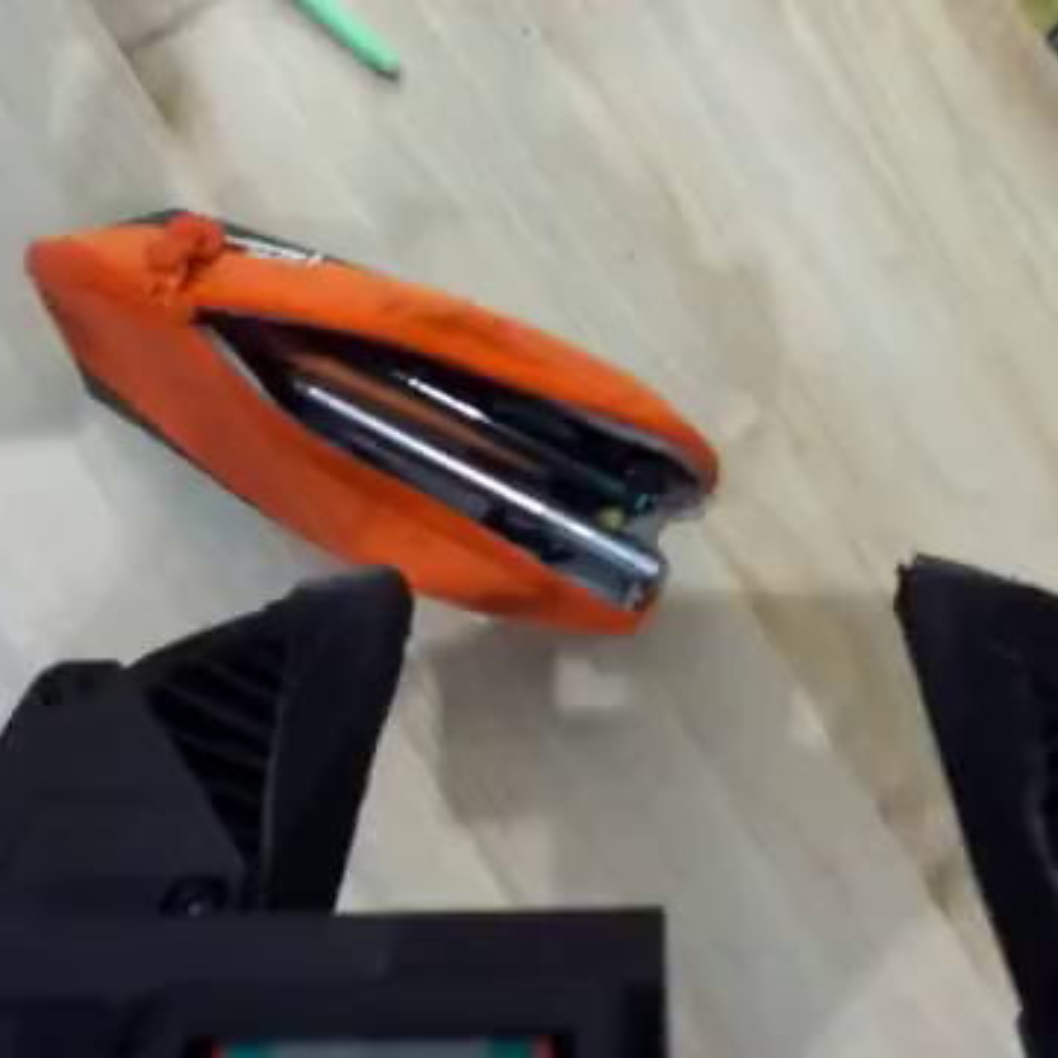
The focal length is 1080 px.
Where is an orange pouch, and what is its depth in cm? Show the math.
Position in the image: (227, 327)
Opposite edges: (28, 268), (654, 536)
Span in pixels = sqrt((654 - 28)^2 + (536 - 268)^2) = 681 px
Actual span ≈ 22.0 cm
Distance = focal length * actual span / span in pixels = 1080 * 22.0 / 681 = 34.9 cm
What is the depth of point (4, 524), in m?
0.39
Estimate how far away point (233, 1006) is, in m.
0.10
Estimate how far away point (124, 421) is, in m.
0.40
